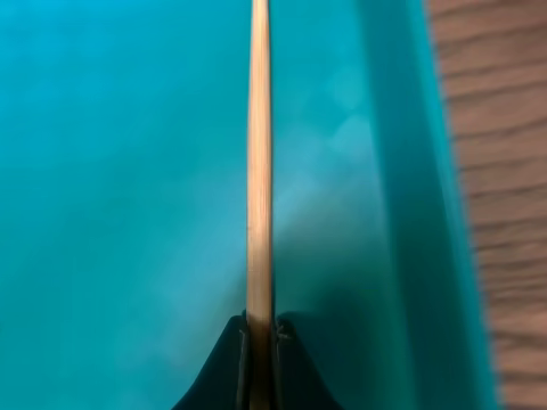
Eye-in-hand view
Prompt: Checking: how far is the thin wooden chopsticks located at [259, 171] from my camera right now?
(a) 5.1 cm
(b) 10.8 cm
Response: (b)

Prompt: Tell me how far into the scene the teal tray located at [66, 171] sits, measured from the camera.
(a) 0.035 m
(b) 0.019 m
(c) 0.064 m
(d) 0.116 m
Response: (d)

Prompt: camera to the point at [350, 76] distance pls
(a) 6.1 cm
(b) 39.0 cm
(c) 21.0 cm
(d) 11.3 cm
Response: (d)

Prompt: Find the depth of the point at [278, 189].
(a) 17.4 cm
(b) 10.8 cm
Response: (b)

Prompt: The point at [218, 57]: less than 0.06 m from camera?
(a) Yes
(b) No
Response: (b)

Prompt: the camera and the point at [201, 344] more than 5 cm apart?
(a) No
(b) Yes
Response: (b)

